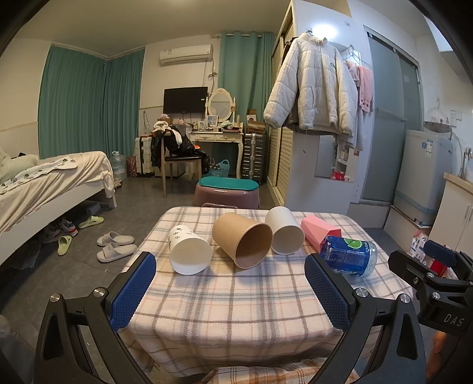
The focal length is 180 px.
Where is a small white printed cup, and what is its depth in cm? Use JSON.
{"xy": [189, 250], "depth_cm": 28.4}
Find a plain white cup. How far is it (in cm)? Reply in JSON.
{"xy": [285, 235], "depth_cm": 33.9}
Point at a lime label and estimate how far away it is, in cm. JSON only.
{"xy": [350, 255], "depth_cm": 25.6}
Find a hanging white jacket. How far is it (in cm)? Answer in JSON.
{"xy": [313, 89], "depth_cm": 89.4}
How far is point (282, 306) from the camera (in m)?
0.23
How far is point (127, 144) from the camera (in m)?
2.91
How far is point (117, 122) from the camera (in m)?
2.77
